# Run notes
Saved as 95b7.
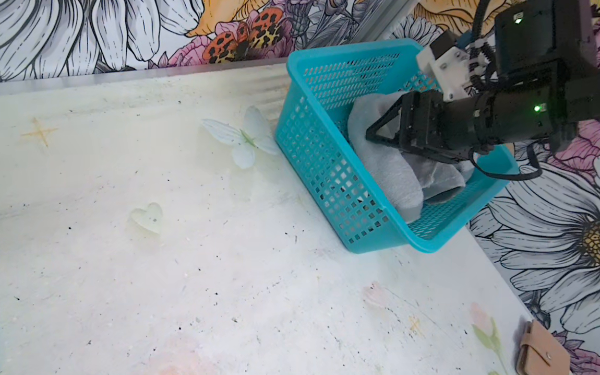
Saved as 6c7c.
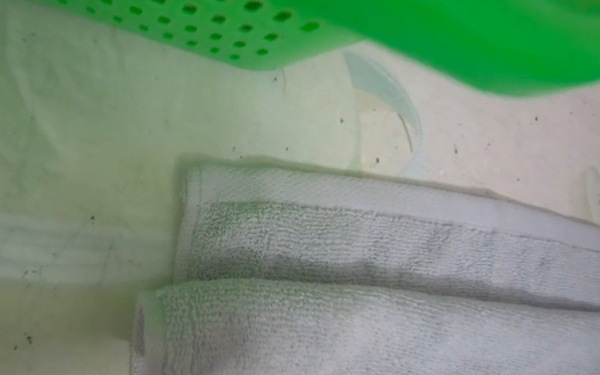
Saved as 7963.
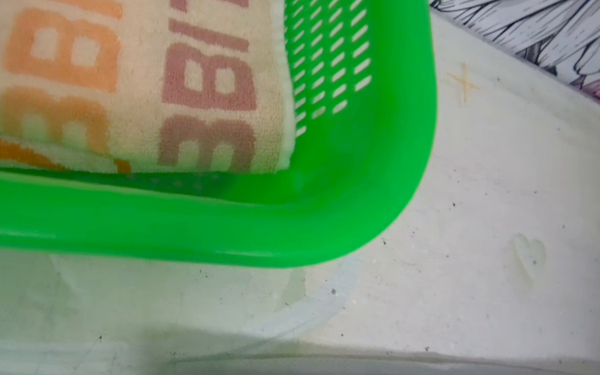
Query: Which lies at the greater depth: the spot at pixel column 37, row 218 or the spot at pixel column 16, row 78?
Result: Comparing the spot at pixel column 37, row 218 with the spot at pixel column 16, row 78, the object at greater depth is the spot at pixel column 16, row 78.
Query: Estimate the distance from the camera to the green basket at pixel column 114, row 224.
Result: From where the picture was taken, the green basket at pixel column 114, row 224 is about 74 millimetres away.
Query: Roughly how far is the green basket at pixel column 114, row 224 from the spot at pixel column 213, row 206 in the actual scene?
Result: The straight-line distance between the green basket at pixel column 114, row 224 and the spot at pixel column 213, row 206 is 26 millimetres.
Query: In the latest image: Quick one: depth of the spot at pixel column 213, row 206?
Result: In camera coordinates, the spot at pixel column 213, row 206 has a depth of 91 millimetres.
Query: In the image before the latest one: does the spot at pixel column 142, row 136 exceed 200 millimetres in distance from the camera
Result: No
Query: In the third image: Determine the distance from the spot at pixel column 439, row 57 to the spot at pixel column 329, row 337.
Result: The distance of the spot at pixel column 439, row 57 from the spot at pixel column 329, row 337 is about 234 millimetres.
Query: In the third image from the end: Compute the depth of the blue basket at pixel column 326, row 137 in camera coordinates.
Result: The distance from the camera to the blue basket at pixel column 326, row 137 comes out to 425 millimetres.
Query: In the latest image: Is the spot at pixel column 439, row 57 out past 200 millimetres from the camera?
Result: Yes
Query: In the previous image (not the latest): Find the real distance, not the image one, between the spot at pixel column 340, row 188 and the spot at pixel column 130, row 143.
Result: The segment joining the spot at pixel column 340, row 188 and the spot at pixel column 130, row 143 has a length of 88 millimetres.
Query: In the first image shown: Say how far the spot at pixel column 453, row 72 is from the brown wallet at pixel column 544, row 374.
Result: Straight-line distance, the spot at pixel column 453, row 72 to the brown wallet at pixel column 544, row 374: 409 millimetres.
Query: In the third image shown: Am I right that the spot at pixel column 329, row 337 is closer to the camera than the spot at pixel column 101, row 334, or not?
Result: No
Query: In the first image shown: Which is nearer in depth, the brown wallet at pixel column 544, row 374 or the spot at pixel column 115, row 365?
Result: Out of the brown wallet at pixel column 544, row 374 and the spot at pixel column 115, row 365, closest to the camera is the spot at pixel column 115, row 365.
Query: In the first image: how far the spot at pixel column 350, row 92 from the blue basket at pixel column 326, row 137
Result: Between the spot at pixel column 350, row 92 and the blue basket at pixel column 326, row 137, the distance is 207 millimetres.
